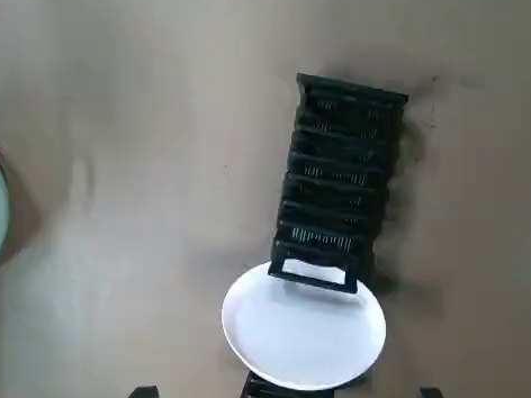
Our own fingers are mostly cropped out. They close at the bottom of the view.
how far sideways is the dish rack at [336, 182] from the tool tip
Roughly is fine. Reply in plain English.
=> The lateral move that lines the hand up with the dish rack at [336, 182] is 0.03 metres right.
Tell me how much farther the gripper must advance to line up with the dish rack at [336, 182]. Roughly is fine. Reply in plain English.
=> Measured along the approach axis, the fingertips are short of the dish rack at [336, 182] by 0.37 metres.
